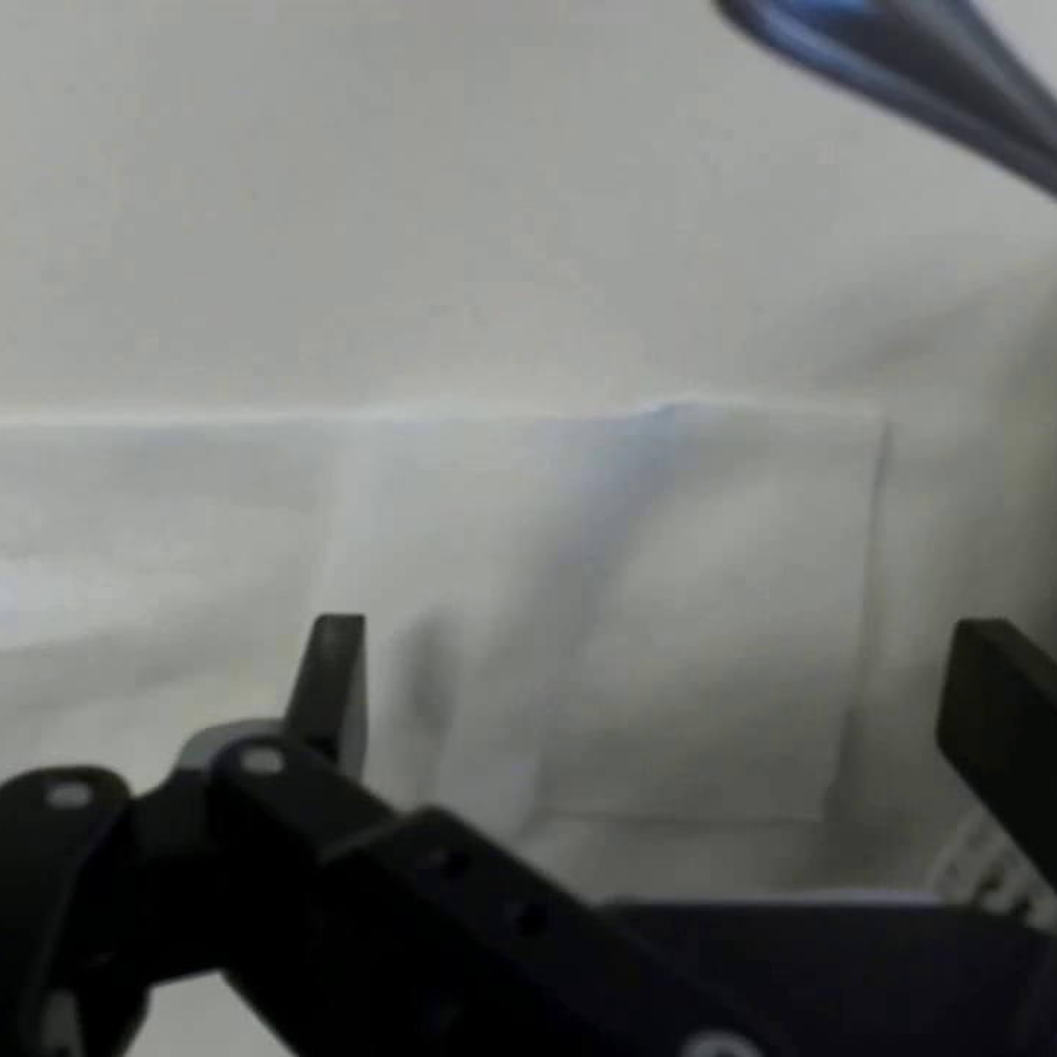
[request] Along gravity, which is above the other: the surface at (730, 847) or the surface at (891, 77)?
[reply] the surface at (891, 77)
